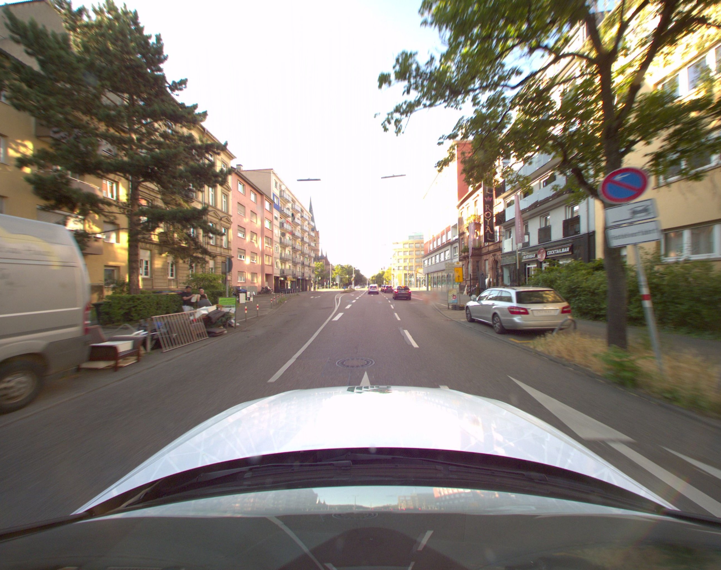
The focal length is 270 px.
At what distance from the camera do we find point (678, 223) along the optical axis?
9901mm

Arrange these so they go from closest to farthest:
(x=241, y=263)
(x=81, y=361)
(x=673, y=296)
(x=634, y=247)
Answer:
(x=81, y=361) → (x=673, y=296) → (x=634, y=247) → (x=241, y=263)

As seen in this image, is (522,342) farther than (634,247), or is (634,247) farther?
(634,247)

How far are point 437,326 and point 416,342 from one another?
310 centimetres

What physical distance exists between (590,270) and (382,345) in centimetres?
1330

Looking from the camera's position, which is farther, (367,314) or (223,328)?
(367,314)

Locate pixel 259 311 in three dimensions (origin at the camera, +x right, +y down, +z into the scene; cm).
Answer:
(-704, 184, 1785)

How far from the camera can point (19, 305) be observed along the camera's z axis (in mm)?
3709

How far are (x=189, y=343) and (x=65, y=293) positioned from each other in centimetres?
403

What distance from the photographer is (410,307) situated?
1896 cm

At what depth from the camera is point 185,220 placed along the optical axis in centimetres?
1215

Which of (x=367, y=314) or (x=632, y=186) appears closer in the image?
(x=632, y=186)

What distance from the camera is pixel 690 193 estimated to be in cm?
956

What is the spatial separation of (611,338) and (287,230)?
2008 inches

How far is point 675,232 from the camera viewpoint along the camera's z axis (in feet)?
34.5

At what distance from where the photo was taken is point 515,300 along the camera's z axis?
7913mm

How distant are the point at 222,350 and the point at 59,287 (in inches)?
136

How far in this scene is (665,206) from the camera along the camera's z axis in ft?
34.0

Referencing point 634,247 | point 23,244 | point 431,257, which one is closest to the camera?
point 23,244

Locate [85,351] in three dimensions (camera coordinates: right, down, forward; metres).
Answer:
(-4.77, 1.15, 4.59)

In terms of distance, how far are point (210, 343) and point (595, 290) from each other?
1360 cm

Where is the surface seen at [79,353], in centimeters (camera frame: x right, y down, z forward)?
(-478, 116, 451)

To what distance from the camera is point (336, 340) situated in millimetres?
7639
